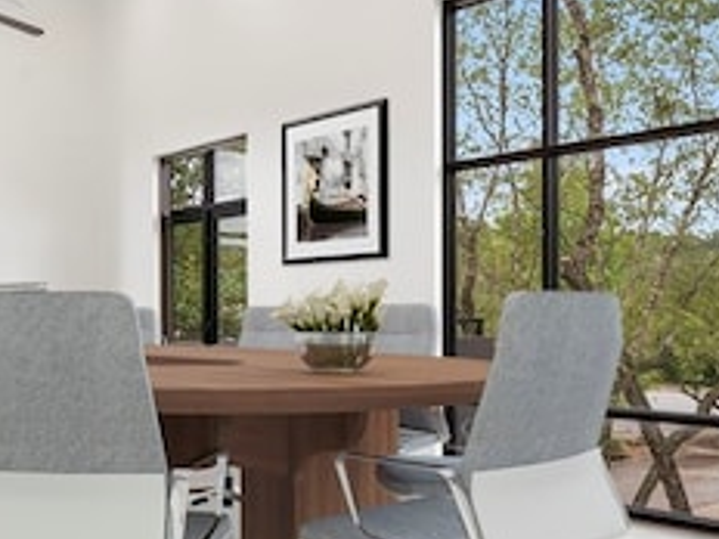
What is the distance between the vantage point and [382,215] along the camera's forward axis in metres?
5.79

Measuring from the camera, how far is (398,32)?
5723mm

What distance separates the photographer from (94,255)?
9.02 metres

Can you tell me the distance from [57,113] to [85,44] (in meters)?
0.69

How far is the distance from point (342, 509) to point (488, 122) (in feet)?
8.94

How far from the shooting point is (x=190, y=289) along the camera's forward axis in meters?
8.08

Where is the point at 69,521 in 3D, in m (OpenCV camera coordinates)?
(-0.51, 0.46, 1.79)

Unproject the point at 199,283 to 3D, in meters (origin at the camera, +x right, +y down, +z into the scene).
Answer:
(-1.25, 0.13, 7.96)

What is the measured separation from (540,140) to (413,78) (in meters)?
0.98

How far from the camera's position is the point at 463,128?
17.7 ft

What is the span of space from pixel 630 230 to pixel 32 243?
5.91m

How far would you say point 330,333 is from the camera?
8.37 ft

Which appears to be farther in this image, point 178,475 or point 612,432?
point 612,432

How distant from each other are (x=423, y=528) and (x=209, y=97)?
5.91 meters

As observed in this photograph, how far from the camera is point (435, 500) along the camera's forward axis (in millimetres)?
2324

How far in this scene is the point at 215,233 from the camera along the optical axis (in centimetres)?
776

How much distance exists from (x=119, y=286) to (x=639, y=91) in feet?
18.1

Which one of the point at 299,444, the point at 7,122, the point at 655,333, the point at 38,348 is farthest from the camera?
the point at 7,122

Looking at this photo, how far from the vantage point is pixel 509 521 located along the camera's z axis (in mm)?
1833

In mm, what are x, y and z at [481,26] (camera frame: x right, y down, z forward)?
(705, -1356, 5367)

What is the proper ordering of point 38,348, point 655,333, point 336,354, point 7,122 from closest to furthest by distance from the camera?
point 38,348, point 336,354, point 655,333, point 7,122

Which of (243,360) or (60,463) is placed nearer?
(60,463)

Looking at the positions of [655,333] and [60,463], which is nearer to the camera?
[60,463]
